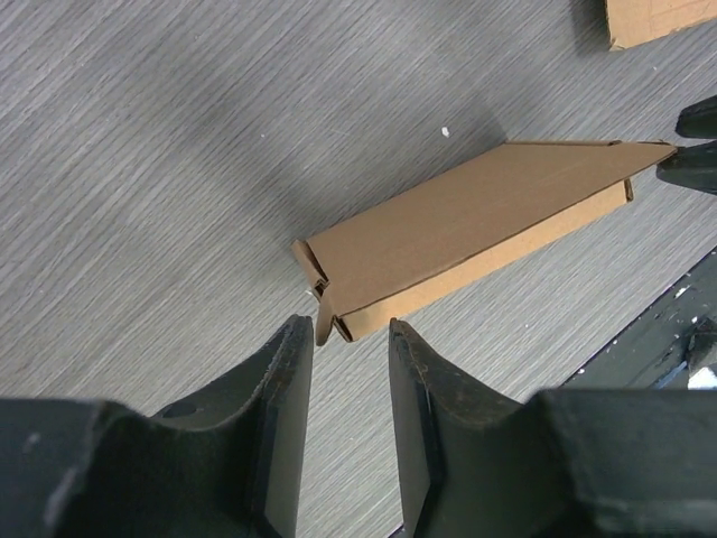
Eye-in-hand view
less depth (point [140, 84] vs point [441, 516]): point [441, 516]
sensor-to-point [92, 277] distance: 21.6 cm
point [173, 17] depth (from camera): 19.4 cm
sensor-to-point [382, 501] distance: 29.8 cm
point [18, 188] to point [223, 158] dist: 9.2 cm
